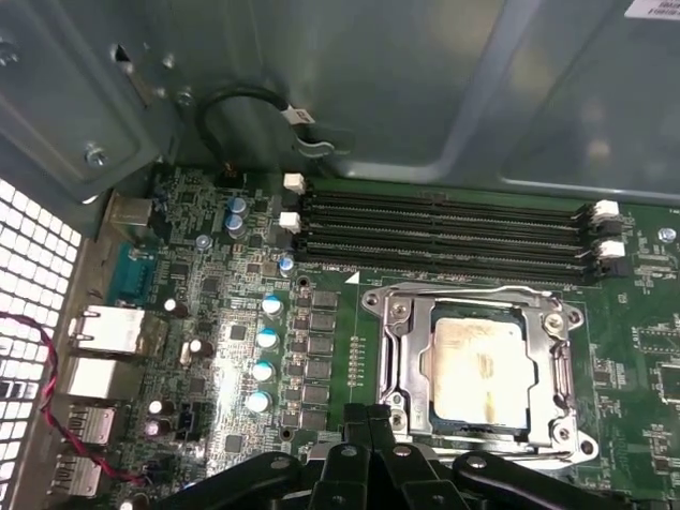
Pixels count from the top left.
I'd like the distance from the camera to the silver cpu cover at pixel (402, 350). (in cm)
I'd say 18 centimeters.
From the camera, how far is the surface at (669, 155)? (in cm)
Roughly 18 centimeters.
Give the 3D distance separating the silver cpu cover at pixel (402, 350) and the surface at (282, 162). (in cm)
They're about 11 centimeters apart.
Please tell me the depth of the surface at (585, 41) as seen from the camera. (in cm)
Its depth is about 13 centimeters.
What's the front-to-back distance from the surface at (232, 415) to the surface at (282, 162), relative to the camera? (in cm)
Something like 3 centimeters.
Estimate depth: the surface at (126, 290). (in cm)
I'd estimate 19 centimeters.
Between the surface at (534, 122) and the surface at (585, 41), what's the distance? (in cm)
Estimated: 4 centimeters.
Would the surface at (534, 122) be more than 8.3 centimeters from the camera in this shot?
yes
